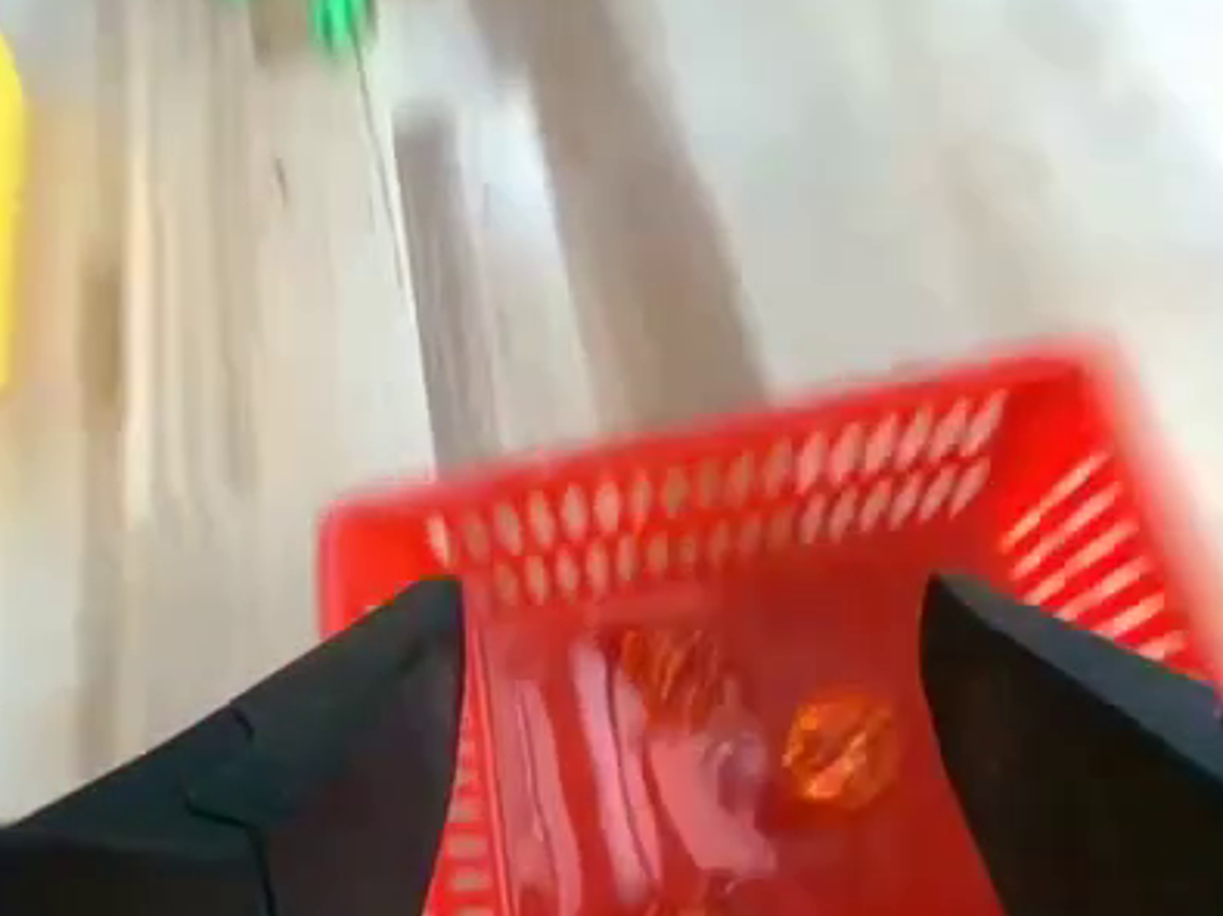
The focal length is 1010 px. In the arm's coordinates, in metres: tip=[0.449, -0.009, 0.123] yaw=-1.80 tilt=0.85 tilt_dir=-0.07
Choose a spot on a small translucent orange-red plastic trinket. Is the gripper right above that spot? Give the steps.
Small translucent orange-red plastic trinket: pixel (845, 743)
Going straight down, the gripper lands at: (762, 786)
Gap right in the image ≈ 0.019 m
Gap up in the image ≈ 0.008 m
Image right, in the arm's axes = (cos(yaw), sin(yaw)) = (cos(-1.80), sin(-1.80)) = (-0.227, -0.974)
Image up, in the arm's axes = (-sin(yaw), cos(yaw)) = (0.974, -0.227)
Move = gap right × image right + gap up × image up = 0.019 × (-0.227, -0.974) + 0.008 × (0.974, -0.227) = (0.003, -0.020) m
New position = tip + move = (0.449, -0.009) + (0.003, -0.020) = (0.452, -0.029) m
Length of the move = √(0.003² + (-0.020)²) = 0.02022 m
Lined up (within 0.02 m)? 0.02022 ≥ 0.02, so no
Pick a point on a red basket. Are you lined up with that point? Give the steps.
Red basket: pixel (762, 526)
Going straight down, the gripper lands at: (762, 786)
Gap right in the image ≈ 0.004 m
Gap up in the image ≈ 0.053 m
Image right, in the arm's axes = (cos(yaw), sin(yaw)) = (cos(-1.80), sin(-1.80)) = (-0.227, -0.974)
Image up, in the arm's axes = (-sin(yaw), cos(yaw)) = (0.974, -0.227)
Move = gap right × image right + gap up × image up = 0.004 × (-0.227, -0.974) + 0.053 × (0.974, -0.227) = (0.051, -0.016) m
New position = tip + move = (0.449, -0.009) + (0.051, -0.016) = (0.500, -0.025) m
Length of the move = √(0.051² + (-0.016)²) = 0.053 m
Lined up (within 0.02 m)? 0.053 ≥ 0.02, so no
